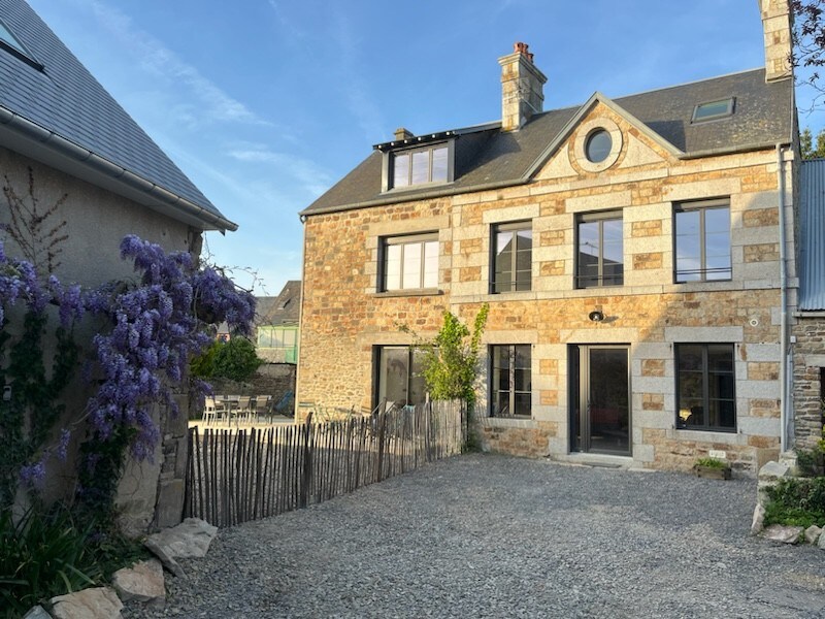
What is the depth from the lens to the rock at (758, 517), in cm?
676.6
